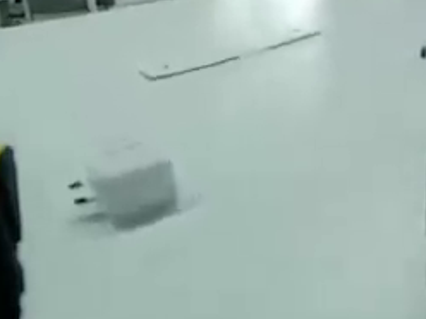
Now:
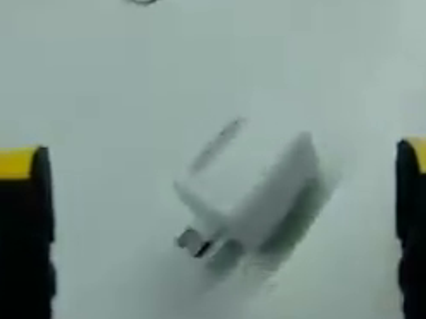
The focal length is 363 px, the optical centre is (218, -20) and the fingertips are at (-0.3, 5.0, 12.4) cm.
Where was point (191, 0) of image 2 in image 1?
[182, 86]
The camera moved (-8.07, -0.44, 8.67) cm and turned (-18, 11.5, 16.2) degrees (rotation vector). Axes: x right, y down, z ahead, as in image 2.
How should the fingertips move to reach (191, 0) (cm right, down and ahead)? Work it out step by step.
In image 1: (182, 86)
Lens distortion: small
Without the rotation = (182, 86) rotated by (18, -11.5, -16.2) degrees = (125, -12)
Shift in x = 125 - 191 = -66 px
Pixels from centre = 125 - 218 = -93 px
Depth = (focal length * move right - pixels from centre * move ahead) / shift = (363 * (-8.07) - (-93) * 8.67) / (-66) = (-2929.41 - (-806.31)) / (-66) = -2123.1 / (-66) = 32.2 cm
Right of the camera = (x - centre x) * depth / focal length = (191 - 218) * 32.2 / 363 = -2.4 cm
Down from the camera = (y - centre y) * depth / focal length = (0 - (-20)) * 32.2 / 363 = 1.8 cm
From the fingertips = (right, down, depth) - fingertips = (-2.4, 1.8, 32.2) - (-0.3, 5.0, 12.4) = (-2.1, -3.2, 19.8) cm
Would closing now pinch that exact spot? no
